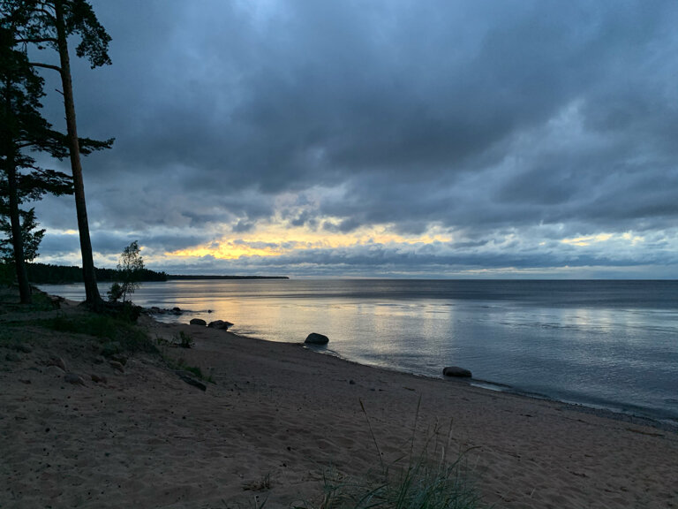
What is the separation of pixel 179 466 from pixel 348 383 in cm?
1124

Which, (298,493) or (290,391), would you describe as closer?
(298,493)

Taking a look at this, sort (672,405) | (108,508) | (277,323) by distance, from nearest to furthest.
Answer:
(108,508) < (672,405) < (277,323)

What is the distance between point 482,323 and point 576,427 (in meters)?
35.0

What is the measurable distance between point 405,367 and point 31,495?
826 inches

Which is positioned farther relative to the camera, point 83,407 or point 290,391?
point 290,391

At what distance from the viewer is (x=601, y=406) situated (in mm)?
16000

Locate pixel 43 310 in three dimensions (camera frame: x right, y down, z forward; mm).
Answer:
(-12656, 2402, 16750)

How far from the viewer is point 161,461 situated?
17.7 feet

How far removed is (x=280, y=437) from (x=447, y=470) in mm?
3922

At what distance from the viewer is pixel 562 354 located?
2714cm

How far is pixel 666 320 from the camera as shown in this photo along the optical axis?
162ft

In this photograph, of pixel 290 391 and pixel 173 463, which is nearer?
pixel 173 463

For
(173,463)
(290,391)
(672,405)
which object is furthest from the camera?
(672,405)

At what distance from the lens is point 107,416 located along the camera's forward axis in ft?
22.6

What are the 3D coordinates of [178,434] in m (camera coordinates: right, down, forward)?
(-2.69, 3.01, 6.55)

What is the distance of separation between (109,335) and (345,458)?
933cm

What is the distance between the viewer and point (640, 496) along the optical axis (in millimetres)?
7129

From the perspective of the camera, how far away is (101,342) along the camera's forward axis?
11.6 m

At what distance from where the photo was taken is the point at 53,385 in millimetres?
8219

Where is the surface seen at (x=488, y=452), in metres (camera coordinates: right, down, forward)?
(3.16, 4.16, 8.25)

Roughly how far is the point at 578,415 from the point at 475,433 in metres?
6.75

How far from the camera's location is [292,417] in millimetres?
8656
